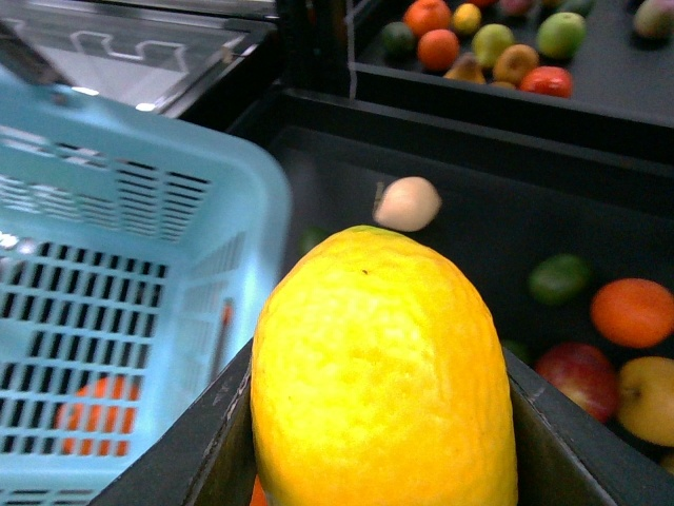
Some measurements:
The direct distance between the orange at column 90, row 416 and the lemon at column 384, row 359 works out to 0.396 metres.
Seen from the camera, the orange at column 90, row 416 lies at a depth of 0.366 metres.
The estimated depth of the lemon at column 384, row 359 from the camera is 0.065 metres.
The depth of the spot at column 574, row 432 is 0.065 metres.
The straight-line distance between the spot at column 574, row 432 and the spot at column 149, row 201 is 0.310 metres.
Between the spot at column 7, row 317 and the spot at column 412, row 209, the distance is 0.493 metres.
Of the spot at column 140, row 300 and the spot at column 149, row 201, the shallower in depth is the spot at column 149, row 201.
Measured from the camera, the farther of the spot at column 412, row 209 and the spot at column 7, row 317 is the spot at column 412, row 209.
